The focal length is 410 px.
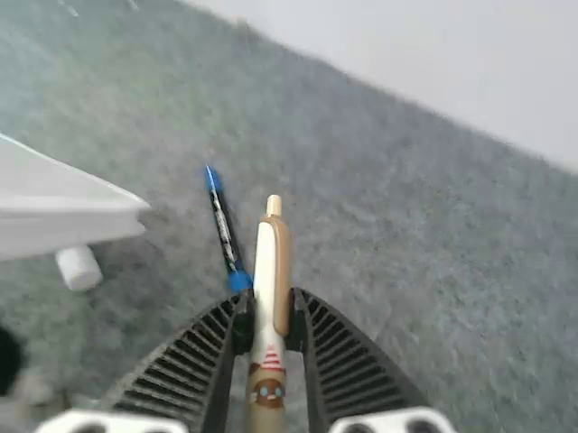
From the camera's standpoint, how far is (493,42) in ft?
1.182

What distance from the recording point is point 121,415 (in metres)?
0.074

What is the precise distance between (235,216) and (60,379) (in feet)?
0.523

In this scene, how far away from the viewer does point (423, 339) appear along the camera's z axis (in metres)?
0.274

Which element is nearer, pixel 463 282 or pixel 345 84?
pixel 463 282

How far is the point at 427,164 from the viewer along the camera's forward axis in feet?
1.245

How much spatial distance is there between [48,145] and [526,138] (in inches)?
17.61

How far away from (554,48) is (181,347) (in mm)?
377

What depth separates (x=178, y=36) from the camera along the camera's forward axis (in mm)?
496

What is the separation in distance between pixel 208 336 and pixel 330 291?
0.195 metres

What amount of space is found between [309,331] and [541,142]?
14.75 inches

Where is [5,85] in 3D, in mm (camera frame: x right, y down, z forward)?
(-304, -138, 423)

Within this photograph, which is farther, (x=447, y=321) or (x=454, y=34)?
(x=454, y=34)

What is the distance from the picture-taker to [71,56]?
1.509 ft

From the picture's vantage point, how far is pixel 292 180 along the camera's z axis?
35.7 centimetres

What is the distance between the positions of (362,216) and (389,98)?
0.171m

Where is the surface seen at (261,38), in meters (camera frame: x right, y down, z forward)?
(-0.044, -0.220, 0.503)

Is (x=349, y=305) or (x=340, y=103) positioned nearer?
(x=349, y=305)

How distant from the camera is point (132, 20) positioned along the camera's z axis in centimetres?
51.6

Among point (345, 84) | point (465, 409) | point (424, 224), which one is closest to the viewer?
point (465, 409)

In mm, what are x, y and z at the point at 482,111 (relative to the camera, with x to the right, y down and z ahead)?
(183, -104, 403)

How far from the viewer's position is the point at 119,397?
0.263 ft

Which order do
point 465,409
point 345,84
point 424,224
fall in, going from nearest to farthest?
point 465,409, point 424,224, point 345,84
